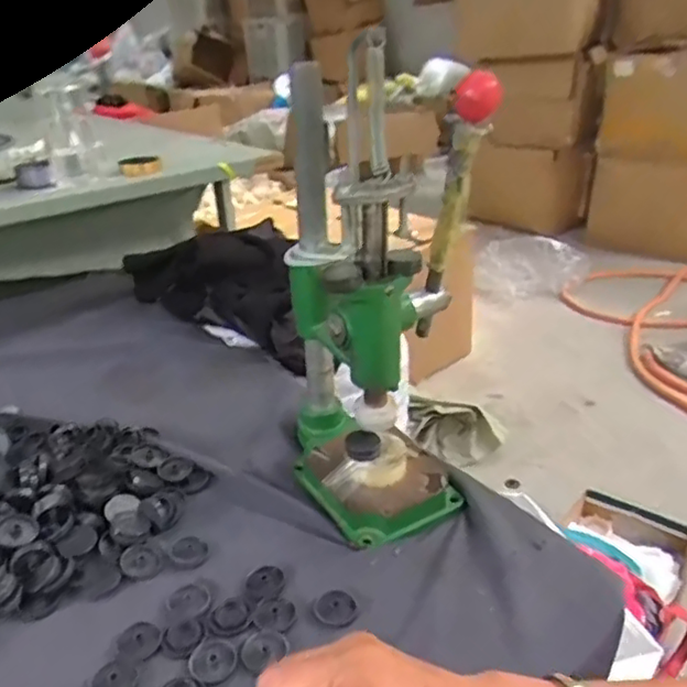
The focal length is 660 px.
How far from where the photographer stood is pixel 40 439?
69.2 cm

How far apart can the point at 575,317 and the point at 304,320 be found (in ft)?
5.934

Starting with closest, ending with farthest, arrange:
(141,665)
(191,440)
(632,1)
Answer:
1. (141,665)
2. (191,440)
3. (632,1)

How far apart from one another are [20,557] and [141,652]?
13.9cm

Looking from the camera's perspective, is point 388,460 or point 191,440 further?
point 191,440

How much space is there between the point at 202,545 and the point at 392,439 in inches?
7.91

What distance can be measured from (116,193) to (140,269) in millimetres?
127

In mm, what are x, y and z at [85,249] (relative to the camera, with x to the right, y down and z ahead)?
(-431, -157, 1107)

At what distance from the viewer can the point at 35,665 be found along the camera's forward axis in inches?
19.42

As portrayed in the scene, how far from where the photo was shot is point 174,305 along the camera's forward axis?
1.023 m

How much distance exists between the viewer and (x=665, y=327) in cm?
208.8

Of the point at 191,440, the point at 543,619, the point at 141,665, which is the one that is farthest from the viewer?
the point at 191,440

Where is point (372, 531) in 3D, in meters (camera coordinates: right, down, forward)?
(0.026, 0.167, 0.591)

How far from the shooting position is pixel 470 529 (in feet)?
1.969

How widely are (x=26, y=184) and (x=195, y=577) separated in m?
0.735

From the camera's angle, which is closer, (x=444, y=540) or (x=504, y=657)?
(x=504, y=657)

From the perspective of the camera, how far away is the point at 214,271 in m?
0.974

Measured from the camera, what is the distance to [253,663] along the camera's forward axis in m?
0.479

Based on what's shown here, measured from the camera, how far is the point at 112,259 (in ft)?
3.749

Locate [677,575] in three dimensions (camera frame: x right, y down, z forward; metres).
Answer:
(0.549, 0.381, 1.090)

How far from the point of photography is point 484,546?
0.581 meters

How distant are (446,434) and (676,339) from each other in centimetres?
93.6

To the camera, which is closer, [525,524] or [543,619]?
[543,619]
